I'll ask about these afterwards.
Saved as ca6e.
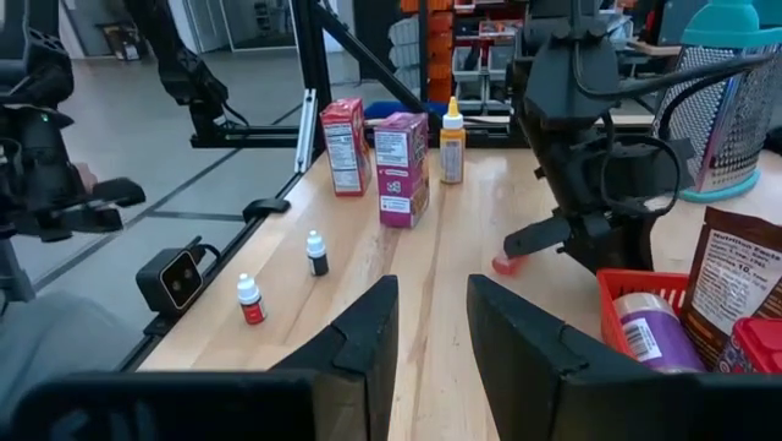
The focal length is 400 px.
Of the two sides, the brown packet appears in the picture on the right.
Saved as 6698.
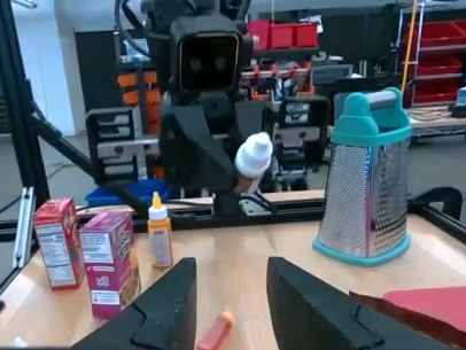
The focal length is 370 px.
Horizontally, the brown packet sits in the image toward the right.
